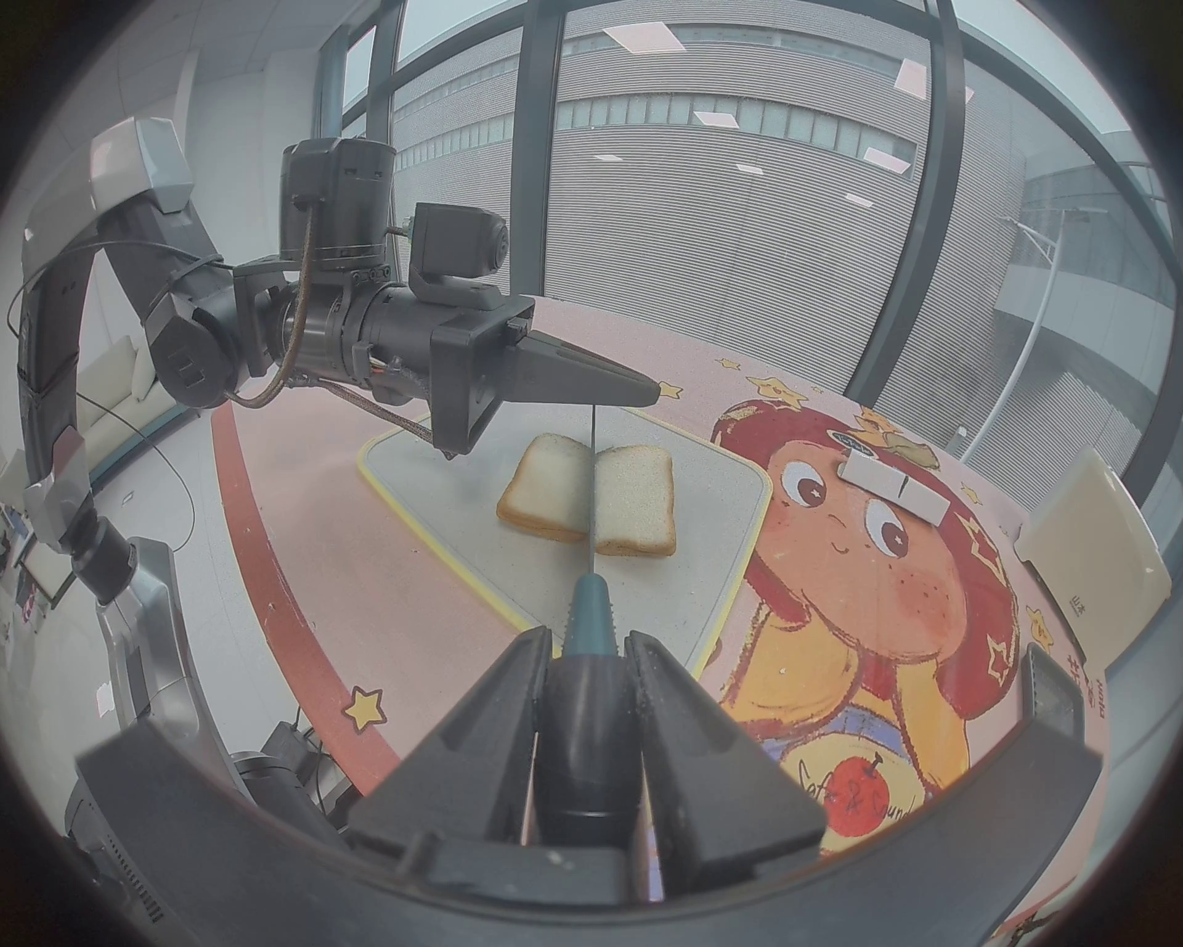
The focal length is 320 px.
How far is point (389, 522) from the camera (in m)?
0.17
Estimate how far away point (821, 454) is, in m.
0.27
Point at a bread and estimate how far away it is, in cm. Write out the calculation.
Location: (628, 500)
Edges: (594, 500), (674, 500)
Apparent span = 674 - 594 = 80 px
Actual span ≈ 4.6 cm
Distance from the camera = focal length × actual span / apparent span = 320 × 4.6 / 80 = 18.4 cm
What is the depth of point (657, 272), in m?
1.12
